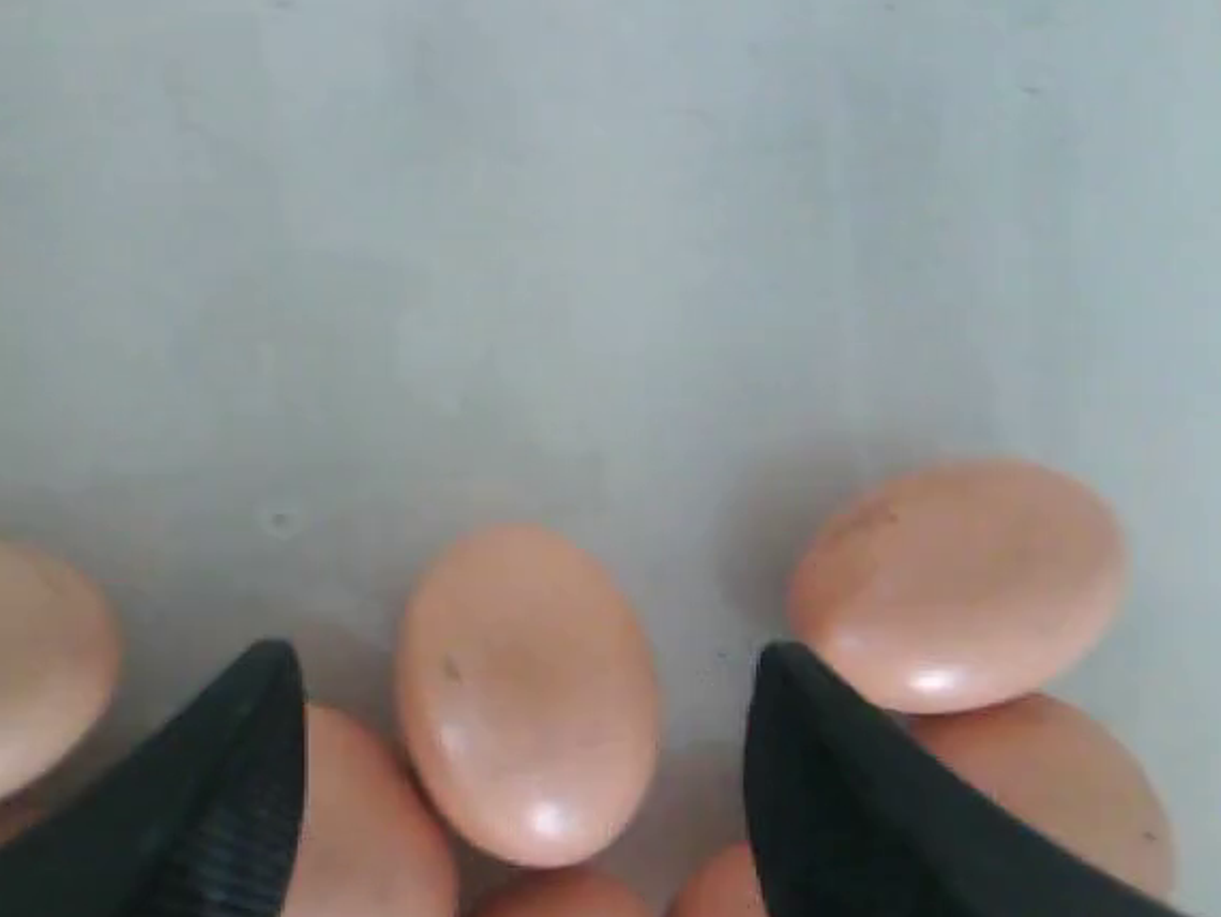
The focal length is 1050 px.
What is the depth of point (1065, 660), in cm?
18.1
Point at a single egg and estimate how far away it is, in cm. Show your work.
Location: (532, 716)
Opposite edges: (526, 525), (526, 866)
Span in the image = 866 - 525 = 341 px
Real span: about 5.3 cm
Depth = focal length * real span / span in the image = 1050 * 5.3 / 341 = 16.3 cm
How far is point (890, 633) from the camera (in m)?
0.177
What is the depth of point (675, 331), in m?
0.208
